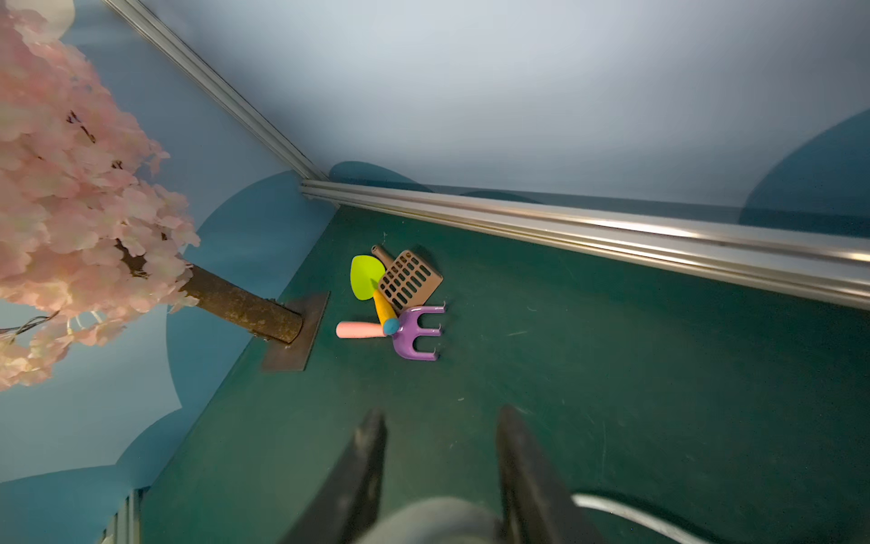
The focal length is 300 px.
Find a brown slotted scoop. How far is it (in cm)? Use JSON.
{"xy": [409, 282], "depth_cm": 49.1}
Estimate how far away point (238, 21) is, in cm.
41.6
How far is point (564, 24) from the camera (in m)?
0.213
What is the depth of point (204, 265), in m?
0.645
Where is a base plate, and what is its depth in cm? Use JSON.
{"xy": [285, 357], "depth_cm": 60.0}
